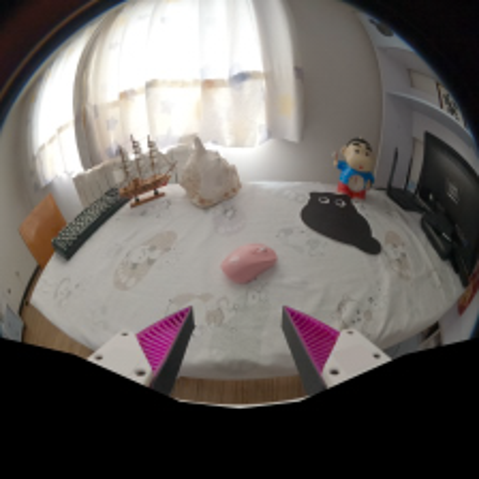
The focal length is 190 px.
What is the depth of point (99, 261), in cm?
36.0
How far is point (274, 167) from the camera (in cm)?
86.2
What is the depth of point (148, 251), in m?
0.396
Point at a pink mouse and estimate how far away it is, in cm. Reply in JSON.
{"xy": [244, 264], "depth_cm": 33.2}
